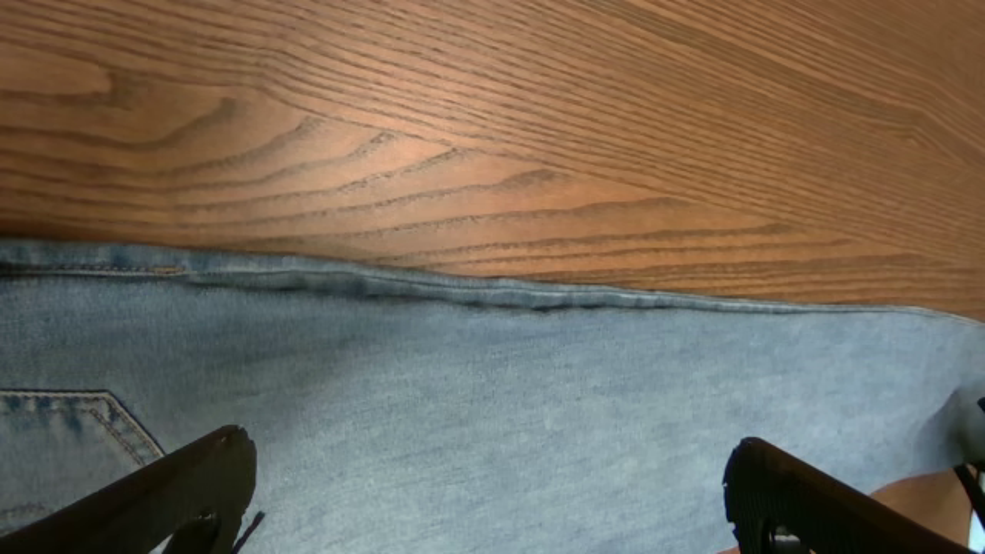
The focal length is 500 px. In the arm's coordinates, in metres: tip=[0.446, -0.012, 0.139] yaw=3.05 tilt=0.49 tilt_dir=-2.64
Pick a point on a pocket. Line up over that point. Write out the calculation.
Pocket: pixel (77, 443)
Spot straight below the gripper: (360, 295)
Gap right in the image ~ -0.112 m
Gap up in the image ~ -0.050 m
Image right, in the arm's axes = (cos(yaw), sin(yaw)) = (cos(3.05), sin(3.05)) = (-0.996, 0.091)
Image up, in the arm's axes = (-sin(yaw), cos(yaw)) = (-0.091, -0.996)
Move = gap right * image right + gap up * image up = -0.112 * (-0.996, 0.091) + (-0.050) * (-0.091, -0.996) = (0.116, 0.040) m
Target = tip + move = (0.446, -0.012) + (0.116, 0.040) = (0.562, 0.028) m
Distance to move = sqrt(0.116**2 + 0.040**2) = 0.123 m
Lined up before the move (within 0.02 m)? 0.123 >= 0.02, so no
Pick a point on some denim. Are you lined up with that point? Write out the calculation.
Denim: pixel (497, 416)
Spot straight below the gripper: (360, 295)
Gap right in the image ~ 0.069 m
Gap up in the image ~ -0.074 m
Image right, in the arm's axes = (cos(yaw), sin(yaw)) = (cos(3.05), sin(3.05)) = (-0.996, 0.091)
Image up, in the arm's axes = (-sin(yaw), cos(yaw)) = (-0.091, -0.996)
Move = gap right * image right + gap up * image up = 0.069 * (-0.996, 0.091) + (-0.074) * (-0.091, -0.996) = (-0.062, 0.080) m
Target = tip + move = (0.446, -0.012) + (-0.062, 0.080) = (0.384, 0.068) m
Distance to move = sqrt((-0.062)**2 + 0.080**2) = 0.101 m
Lined up (within 0.02 m)? 0.101 >= 0.02, so no
